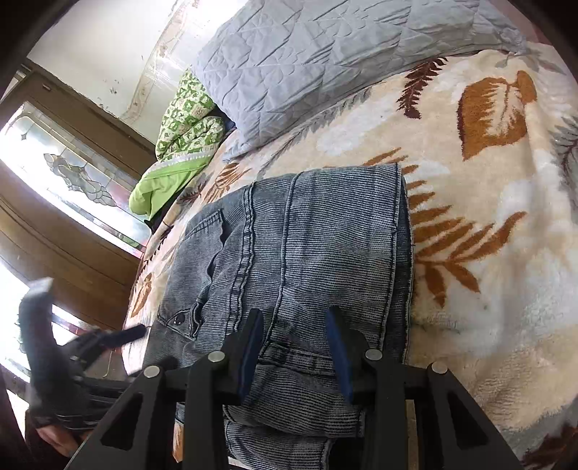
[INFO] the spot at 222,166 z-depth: 493 mm.
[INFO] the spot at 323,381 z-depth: 103 mm.
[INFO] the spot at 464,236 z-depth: 103 mm.
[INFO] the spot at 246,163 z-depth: 400 mm.
